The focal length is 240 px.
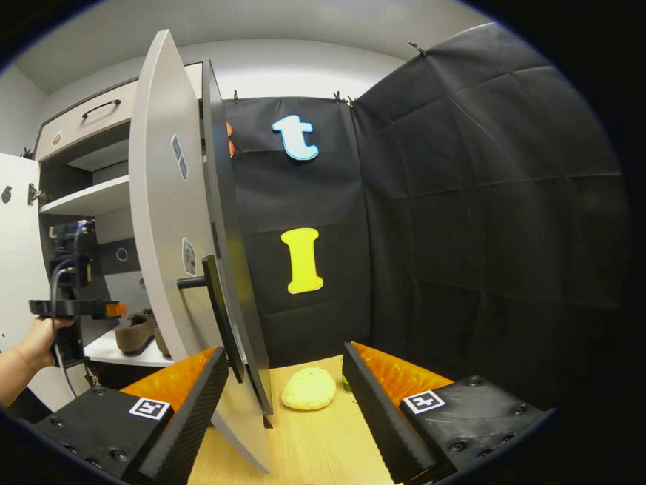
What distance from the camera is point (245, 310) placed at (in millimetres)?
424

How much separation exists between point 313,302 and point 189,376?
39.18 inches

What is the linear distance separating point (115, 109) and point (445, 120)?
38.04 inches

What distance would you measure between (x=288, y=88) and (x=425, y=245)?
114.0 centimetres

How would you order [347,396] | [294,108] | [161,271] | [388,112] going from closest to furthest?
[161,271] < [347,396] < [388,112] < [294,108]

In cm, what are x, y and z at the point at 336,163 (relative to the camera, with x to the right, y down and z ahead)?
(7.6, -43.5, 110.5)

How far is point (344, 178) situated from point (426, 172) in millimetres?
425

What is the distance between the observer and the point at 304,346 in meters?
1.046

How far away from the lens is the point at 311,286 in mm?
1054

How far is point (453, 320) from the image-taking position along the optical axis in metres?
0.760

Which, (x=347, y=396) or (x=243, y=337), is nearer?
(x=243, y=337)

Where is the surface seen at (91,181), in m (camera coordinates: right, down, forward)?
(-0.750, -0.240, 0.482)

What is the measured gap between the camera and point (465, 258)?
71.4 centimetres

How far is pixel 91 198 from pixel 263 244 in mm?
700

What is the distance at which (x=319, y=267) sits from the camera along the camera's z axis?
1067mm

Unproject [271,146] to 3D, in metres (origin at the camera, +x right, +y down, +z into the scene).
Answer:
(-0.218, -0.501, 0.990)

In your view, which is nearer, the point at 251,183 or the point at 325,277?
the point at 251,183

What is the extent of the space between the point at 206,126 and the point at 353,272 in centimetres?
95.1

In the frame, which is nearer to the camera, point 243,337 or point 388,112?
point 243,337

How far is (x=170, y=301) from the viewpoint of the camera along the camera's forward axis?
14.5 centimetres

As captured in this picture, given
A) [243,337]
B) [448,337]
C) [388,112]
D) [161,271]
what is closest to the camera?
[161,271]

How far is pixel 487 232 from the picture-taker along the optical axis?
62.5 cm

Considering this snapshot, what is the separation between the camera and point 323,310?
1079mm
